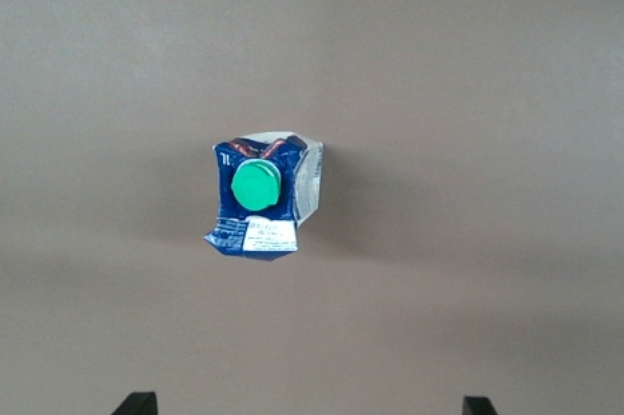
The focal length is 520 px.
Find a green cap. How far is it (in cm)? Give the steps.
Position in the image: (255, 186)
Opposite edges: (255, 159), (255, 210)
Size in pixels = 210 − 159 = 51 px
Actual size ≈ 3.3 cm
Distance = focal length × actual size / size in pixels = 520 × 3.3 / 51 = 33.6 cm
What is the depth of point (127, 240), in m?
0.548
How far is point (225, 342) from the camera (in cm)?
56.9
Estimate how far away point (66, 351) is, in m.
0.572
